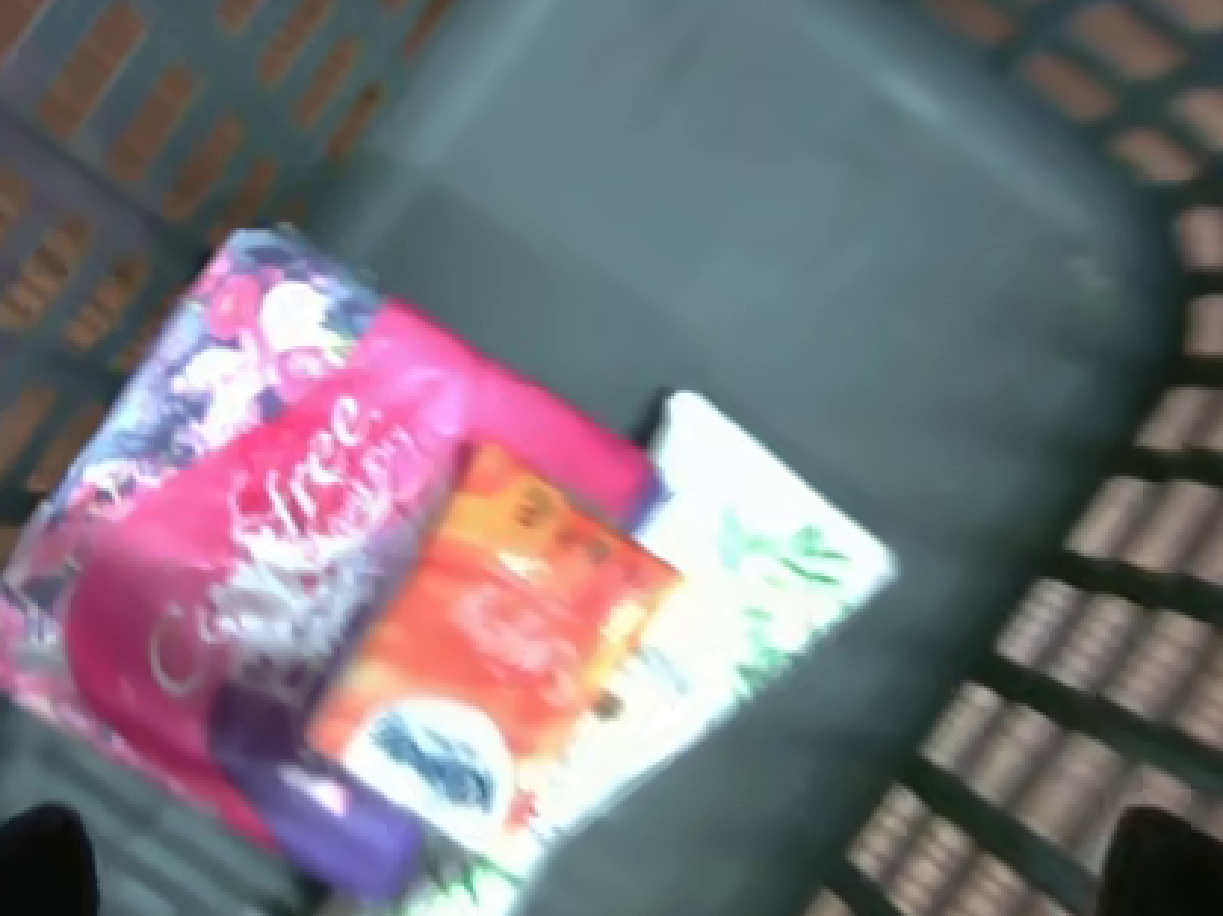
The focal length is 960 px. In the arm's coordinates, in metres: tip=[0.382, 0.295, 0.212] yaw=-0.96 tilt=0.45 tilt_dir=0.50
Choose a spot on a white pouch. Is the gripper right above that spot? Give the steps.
White pouch: pixel (769, 548)
Spot straight below the gripper: (547, 674)
Error right in the image ≈ 0.062 m
Error up in the image ≈ 0.025 m
Image right, in the arm's axes = (cos(yaw), sin(yaw)) = (cos(-0.96), sin(-0.96)) = (0.574, -0.819)
Image up, in the arm's axes = (-sin(yaw), cos(yaw)) = (0.819, 0.574)
Move = error right × image right + error up × image up = 0.062 × (0.574, -0.819) + 0.025 × (0.819, 0.574) = (0.056, -0.036) m
New position = tip + move = (0.382, 0.295) + (0.056, -0.036) = (0.438, 0.259) m
Distance to move = √(0.056² + (-0.036)²) = 0.067 m
Lined up (within 0.02 m)? 0.067 ≥ 0.02, so no
